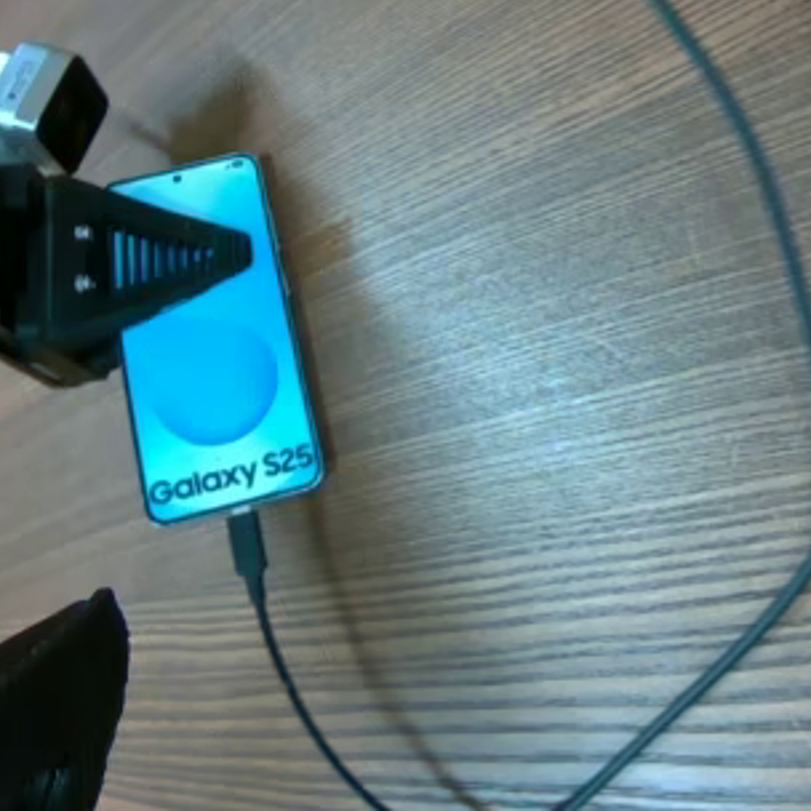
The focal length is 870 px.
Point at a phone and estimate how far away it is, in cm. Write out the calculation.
Location: (217, 385)
Edge pixels: (123, 355), (291, 320)
Size in the image = sqrt((291 - 123)^2 + (355 - 320)^2) = 172 px
Physical size ≈ 6.5 cm
Distance = focal length * physical size / size in the image = 870 * 6.5 / 172 = 32.9 cm
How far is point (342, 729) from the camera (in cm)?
32.7
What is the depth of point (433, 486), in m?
0.306
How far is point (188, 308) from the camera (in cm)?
34.1
